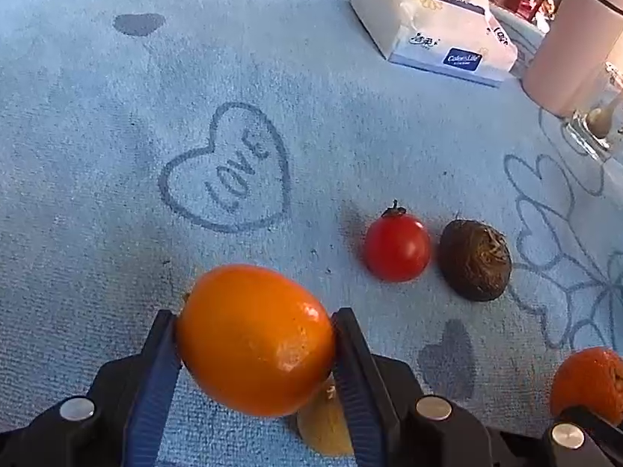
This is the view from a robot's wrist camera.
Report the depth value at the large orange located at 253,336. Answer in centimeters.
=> I'd estimate 10.0 cm.
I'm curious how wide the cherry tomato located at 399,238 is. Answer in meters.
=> 0.029 m
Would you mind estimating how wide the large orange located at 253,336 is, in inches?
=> Approximately 1.5 in.
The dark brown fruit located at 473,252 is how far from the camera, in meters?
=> Maybe 0.188 m.
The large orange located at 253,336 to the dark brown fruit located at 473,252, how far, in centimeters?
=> I'd say 13.2 cm.
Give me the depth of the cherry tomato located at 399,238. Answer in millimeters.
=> That's 179 mm.
